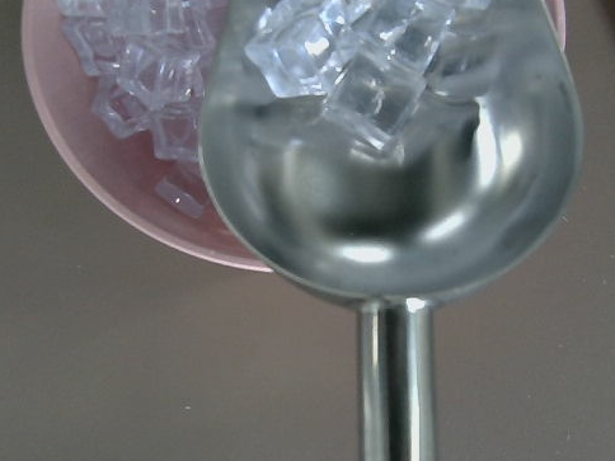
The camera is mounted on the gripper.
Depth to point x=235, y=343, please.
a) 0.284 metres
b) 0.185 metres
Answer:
a) 0.284 metres
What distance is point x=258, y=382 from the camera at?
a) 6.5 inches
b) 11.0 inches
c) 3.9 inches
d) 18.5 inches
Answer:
b) 11.0 inches
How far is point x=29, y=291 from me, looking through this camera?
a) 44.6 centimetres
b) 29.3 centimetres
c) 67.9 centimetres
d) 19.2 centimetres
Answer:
b) 29.3 centimetres
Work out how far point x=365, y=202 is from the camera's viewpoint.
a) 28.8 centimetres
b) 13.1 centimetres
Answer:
b) 13.1 centimetres
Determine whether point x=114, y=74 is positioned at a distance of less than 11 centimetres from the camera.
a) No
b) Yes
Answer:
a) No
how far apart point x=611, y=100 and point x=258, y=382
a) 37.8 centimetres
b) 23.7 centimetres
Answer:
b) 23.7 centimetres
